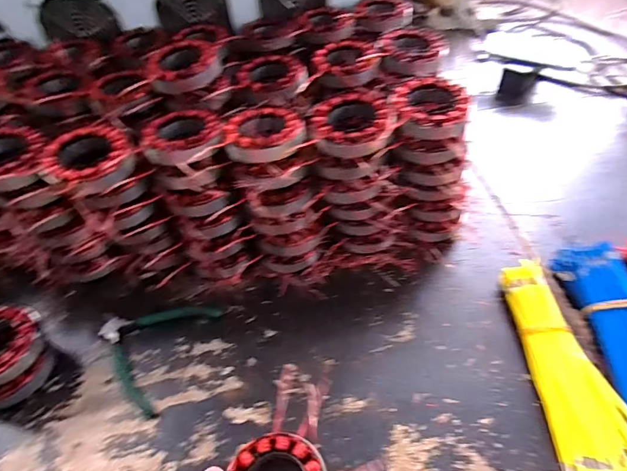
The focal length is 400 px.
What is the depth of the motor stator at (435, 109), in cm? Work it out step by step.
Edge pixels: (392, 101), (470, 101)
Actual size parallel to the image plane ≈ 8.7 cm
Size in pixels = 470 - 392 = 78 px
Distance = focal length · actual size / size in pixels = 400 · 8.7 / 78 = 44.6 cm
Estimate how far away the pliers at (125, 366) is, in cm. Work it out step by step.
Edge pixels: (217, 307), (145, 417)
Actual size parallel to the image plane ≈ 15.4 cm
Size in pixels = √((217 - 145)² + (417 - 307)²) = 131 px
Distance = focal length · actual size / size in pixels = 400 · 15.4 / 131 = 47.0 cm
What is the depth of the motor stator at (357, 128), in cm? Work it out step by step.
Edge pixels: (307, 121), (396, 121)
Actual size parallel to the image plane ≈ 9.9 cm
Size in pixels = 396 - 307 = 89 px
Distance = focal length · actual size / size in pixels = 400 · 9.9 / 89 = 44.5 cm
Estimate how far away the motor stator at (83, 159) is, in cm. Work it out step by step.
Edge pixels: (41, 160), (136, 160)
Actual size parallel to the image plane ≈ 10.4 cm
Size in pixels = 136 - 41 = 95 px
Distance = focal length · actual size / size in pixels = 400 · 10.4 / 95 = 43.8 cm
